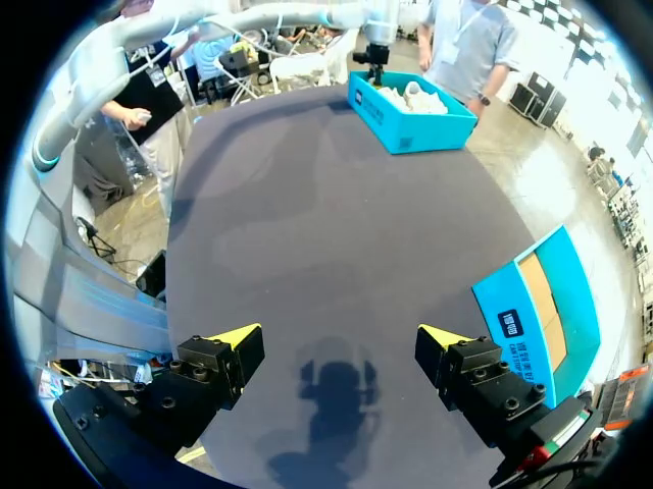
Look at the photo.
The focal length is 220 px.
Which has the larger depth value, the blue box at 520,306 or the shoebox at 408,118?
shoebox
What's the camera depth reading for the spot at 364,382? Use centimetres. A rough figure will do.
32
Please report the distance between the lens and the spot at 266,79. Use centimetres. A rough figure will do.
248
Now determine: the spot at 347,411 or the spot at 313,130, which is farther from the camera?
spot at 313,130
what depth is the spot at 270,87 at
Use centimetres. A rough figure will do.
240
